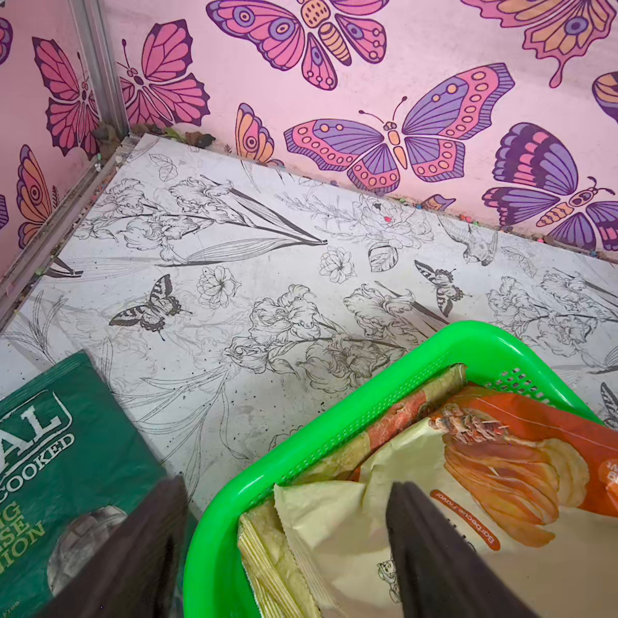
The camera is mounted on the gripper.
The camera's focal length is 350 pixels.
**Question:** From the camera's own point of view, is the cream-and-orange bag @ (527, 473) toward its left or right?
**Answer:** Right

**Question:** If the cream-and-orange bag @ (527, 473) were dragged vertically to the bottom of the photo, would the bottom-right quarter contain it?
**Answer:** Yes

**Question:** For someone behind the camera facing the same way, is the basket @ (499, 359) on their left-hand side?
**Answer:** No

